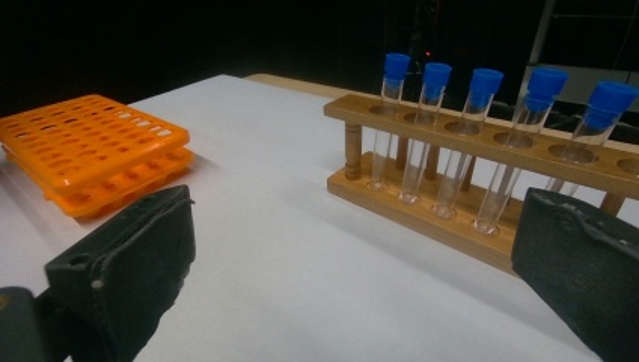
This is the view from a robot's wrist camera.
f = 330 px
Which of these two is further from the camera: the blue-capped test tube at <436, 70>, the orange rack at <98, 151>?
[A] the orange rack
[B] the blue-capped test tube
[A] the orange rack
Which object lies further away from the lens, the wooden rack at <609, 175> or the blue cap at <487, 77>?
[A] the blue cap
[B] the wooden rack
[A] the blue cap
